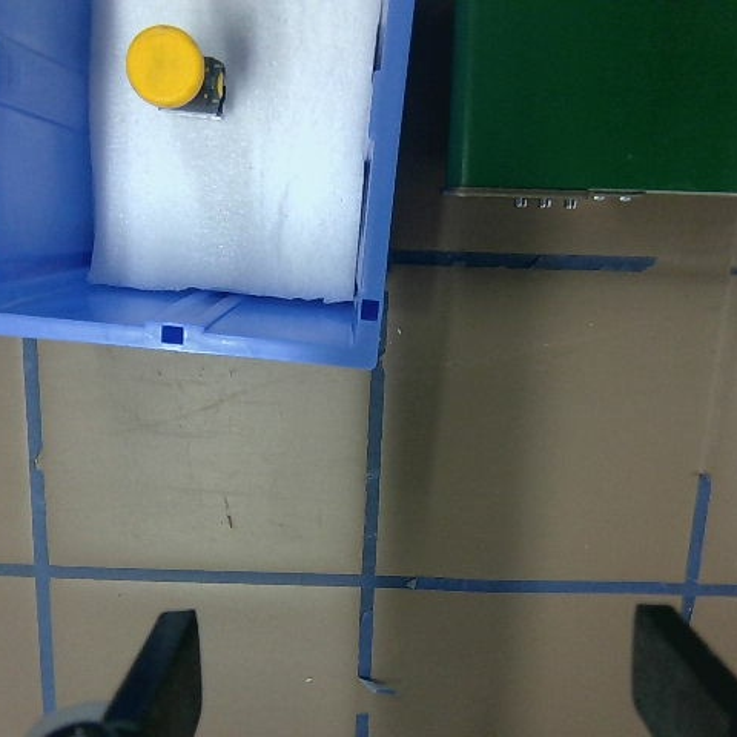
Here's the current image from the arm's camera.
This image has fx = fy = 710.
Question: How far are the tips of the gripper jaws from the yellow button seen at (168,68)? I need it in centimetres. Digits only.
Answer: 31

